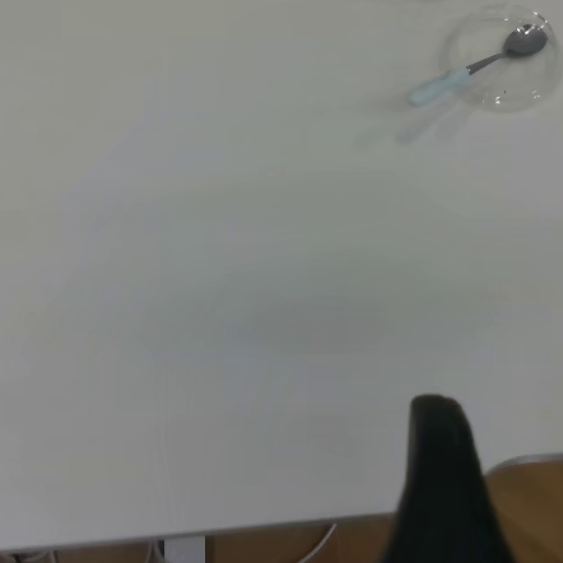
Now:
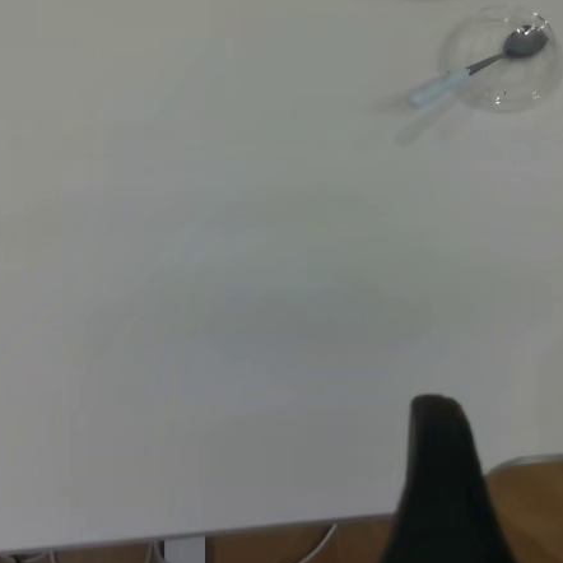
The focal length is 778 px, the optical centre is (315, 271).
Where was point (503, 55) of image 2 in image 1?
[503, 54]
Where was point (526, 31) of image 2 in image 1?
[526, 30]
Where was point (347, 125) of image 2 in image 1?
[346, 124]
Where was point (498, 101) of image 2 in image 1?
[498, 100]
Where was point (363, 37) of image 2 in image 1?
[363, 36]
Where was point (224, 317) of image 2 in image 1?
[224, 317]
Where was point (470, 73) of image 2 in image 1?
[470, 72]
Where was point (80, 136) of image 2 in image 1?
[80, 135]
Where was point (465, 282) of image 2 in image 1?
[465, 281]
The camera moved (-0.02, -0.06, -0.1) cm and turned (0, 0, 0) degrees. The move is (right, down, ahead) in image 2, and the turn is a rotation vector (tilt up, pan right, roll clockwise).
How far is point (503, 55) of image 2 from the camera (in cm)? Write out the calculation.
Same point in image 1: (503, 54)
Lens distortion: small
Corrected for the turn = (503, 54) rotated by (0, 0, 0) degrees = (503, 54)
Disparity in y = 54 - 55 = -1 px, too small to triangulate
Depth ≈ 58.7 cm
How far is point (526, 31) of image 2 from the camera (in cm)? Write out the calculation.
Same point in image 1: (526, 30)
Lens distortion: small
Corrected for the turn = (526, 30) rotated by (0, 0, 0) degrees = (526, 30)
Disparity in y = 30 - 31 = -1 px, too small to triangulate
Depth ≈ 59.3 cm
